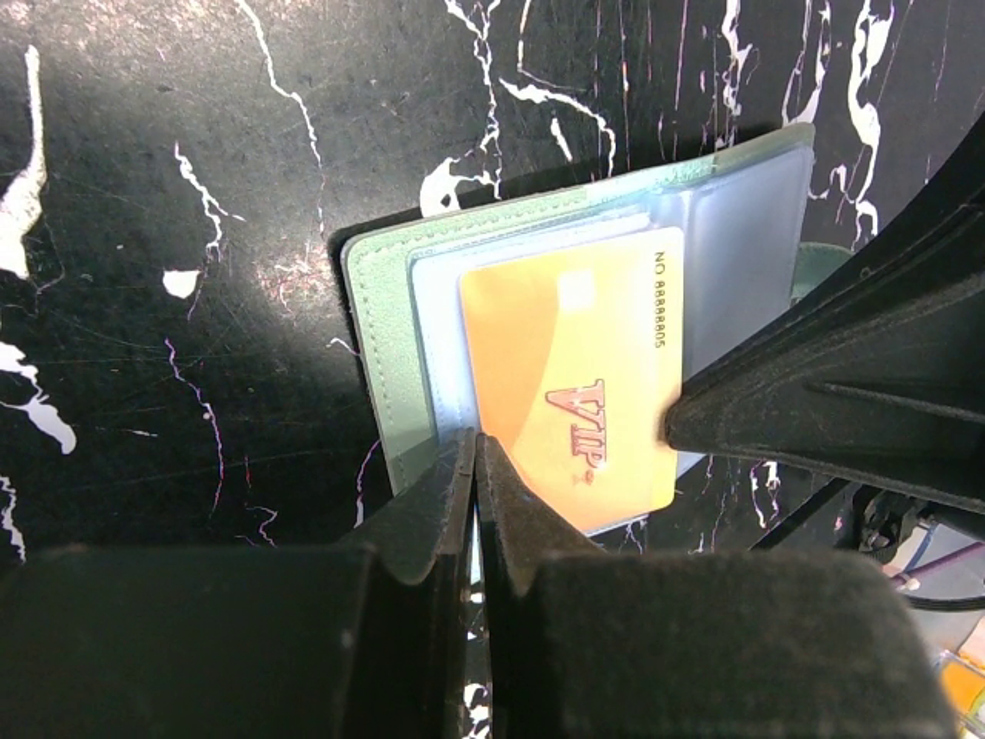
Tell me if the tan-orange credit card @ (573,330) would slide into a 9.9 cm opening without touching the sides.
Yes.
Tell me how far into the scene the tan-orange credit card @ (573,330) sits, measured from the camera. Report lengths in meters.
Depth: 0.144 m.
